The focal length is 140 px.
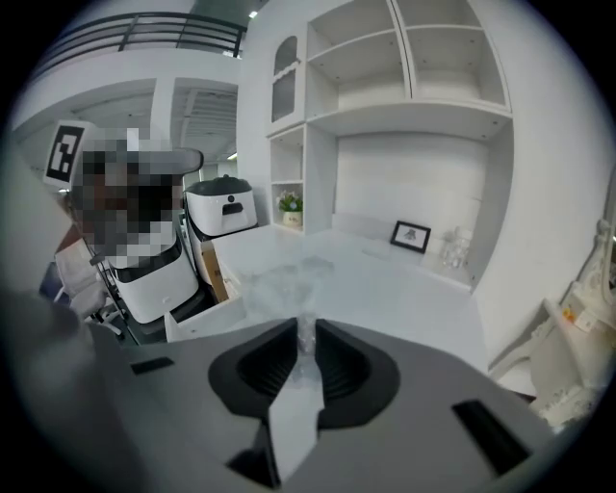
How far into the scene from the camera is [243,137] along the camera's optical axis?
1.271 metres

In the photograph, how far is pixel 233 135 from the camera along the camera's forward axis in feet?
10.411

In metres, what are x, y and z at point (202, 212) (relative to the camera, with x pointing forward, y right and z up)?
(0.882, -0.763, 0.254)

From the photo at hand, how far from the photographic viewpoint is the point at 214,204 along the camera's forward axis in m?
0.894

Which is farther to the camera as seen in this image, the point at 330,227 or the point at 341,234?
the point at 330,227

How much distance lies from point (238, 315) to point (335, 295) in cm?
28.6

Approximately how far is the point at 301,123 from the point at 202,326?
798mm

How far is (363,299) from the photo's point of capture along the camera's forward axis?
0.319 meters

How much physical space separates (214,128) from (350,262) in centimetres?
430.4

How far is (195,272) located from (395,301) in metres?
1.447

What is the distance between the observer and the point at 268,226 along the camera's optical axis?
33.68 inches

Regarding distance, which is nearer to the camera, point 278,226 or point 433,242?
point 433,242

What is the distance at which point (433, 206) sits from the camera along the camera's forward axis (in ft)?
1.584

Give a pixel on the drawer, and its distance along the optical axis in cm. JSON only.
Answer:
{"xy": [197, 323], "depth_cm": 29.5}

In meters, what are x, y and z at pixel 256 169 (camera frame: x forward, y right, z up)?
(1.273, -0.521, 0.763)

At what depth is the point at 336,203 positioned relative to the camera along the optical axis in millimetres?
809

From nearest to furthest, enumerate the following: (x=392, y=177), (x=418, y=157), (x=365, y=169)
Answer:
(x=418, y=157)
(x=392, y=177)
(x=365, y=169)

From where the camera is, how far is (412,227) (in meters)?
0.554
